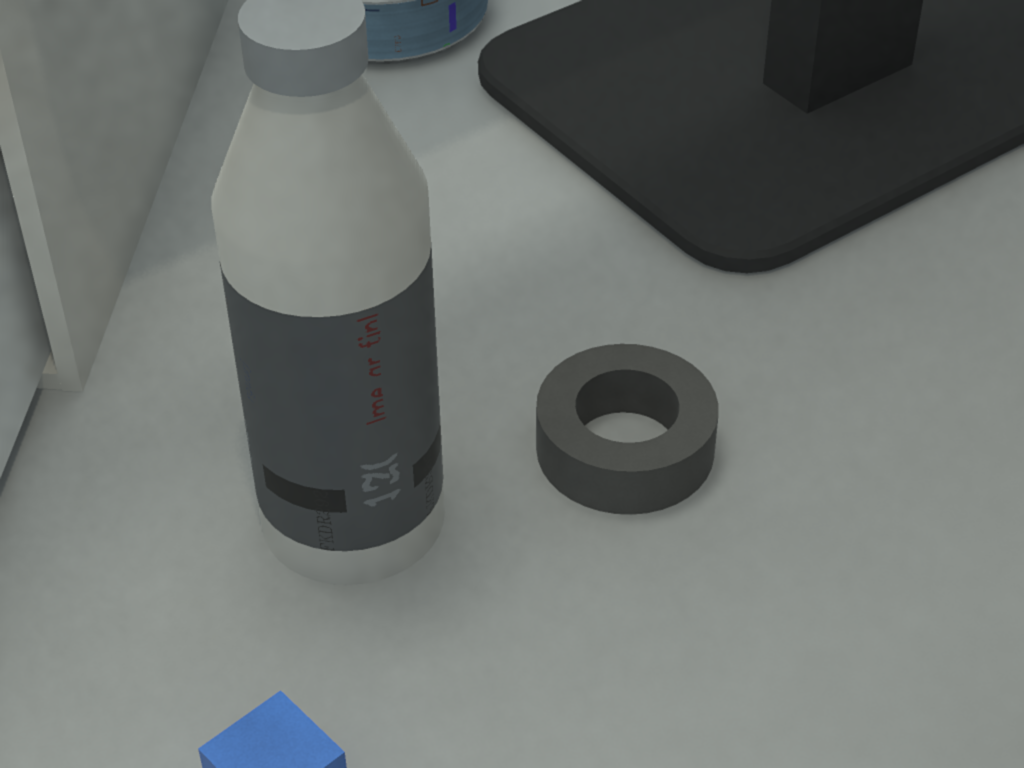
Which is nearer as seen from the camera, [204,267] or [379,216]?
[379,216]

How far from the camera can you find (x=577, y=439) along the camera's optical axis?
0.54 meters

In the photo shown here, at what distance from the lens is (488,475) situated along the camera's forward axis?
55.9 cm

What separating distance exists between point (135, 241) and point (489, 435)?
15.8 cm

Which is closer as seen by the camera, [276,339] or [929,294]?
[276,339]

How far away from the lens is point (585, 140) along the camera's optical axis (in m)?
0.67

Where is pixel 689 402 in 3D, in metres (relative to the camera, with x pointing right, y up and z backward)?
(0.054, -0.006, -0.554)

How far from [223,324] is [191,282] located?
0.085 feet

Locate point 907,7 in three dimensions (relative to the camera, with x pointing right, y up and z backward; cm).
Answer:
(14.9, 14.1, -67.8)

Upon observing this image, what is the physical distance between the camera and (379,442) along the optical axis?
1.610 feet

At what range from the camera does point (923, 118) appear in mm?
675

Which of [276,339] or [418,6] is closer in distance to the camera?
[276,339]

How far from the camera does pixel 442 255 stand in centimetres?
63.6

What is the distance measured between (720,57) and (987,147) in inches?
4.33

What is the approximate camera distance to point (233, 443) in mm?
570

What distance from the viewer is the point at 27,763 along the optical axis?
19.05 inches

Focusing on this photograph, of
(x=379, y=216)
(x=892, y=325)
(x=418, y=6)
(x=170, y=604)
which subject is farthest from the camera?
(x=418, y=6)

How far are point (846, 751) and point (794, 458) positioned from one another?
10.9cm

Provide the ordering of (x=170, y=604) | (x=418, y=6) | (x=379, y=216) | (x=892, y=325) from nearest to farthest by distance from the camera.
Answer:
(x=379, y=216) → (x=170, y=604) → (x=892, y=325) → (x=418, y=6)

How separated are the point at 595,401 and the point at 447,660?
0.347 feet

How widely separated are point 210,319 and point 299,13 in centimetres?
20.4

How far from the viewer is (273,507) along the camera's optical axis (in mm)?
517

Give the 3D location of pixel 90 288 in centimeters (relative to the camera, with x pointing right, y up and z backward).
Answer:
(-13.8, 3.1, -58.9)
